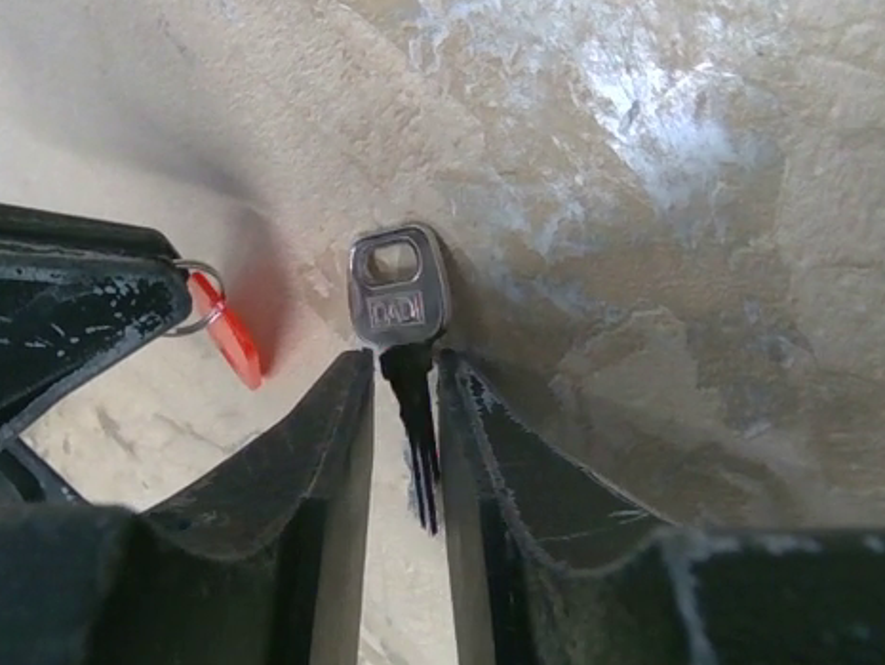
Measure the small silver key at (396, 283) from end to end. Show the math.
Real span ≈ 2.1 cm
Opposite edges: (388, 228), (405, 343)
Apparent span = sqrt((405 - 388)^2 + (343 - 228)^2) = 116 px
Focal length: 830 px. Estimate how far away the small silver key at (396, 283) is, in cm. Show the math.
Depth = focal length * real span / apparent span = 830 * 2.1 / 116 = 15.0 cm
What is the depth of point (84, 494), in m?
0.34
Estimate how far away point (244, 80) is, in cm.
15.6
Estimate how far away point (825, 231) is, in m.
0.10
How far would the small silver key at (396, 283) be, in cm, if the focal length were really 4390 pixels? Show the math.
Depth = focal length * real span / apparent span = 4390 * 2.1 / 116 = 79.5 cm
